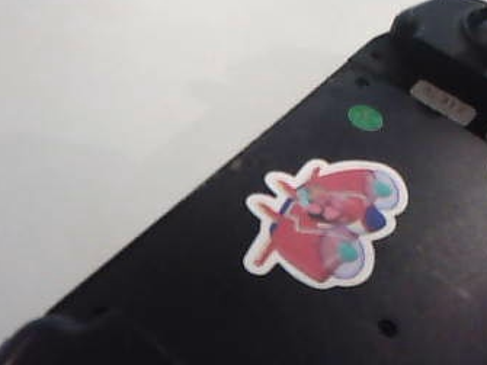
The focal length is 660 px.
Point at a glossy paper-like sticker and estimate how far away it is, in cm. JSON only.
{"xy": [327, 220], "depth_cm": 16.0}
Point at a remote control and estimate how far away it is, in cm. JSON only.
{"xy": [394, 288], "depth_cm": 15.2}
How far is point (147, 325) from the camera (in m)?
0.129
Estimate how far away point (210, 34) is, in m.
0.228
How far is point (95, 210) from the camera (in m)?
0.174
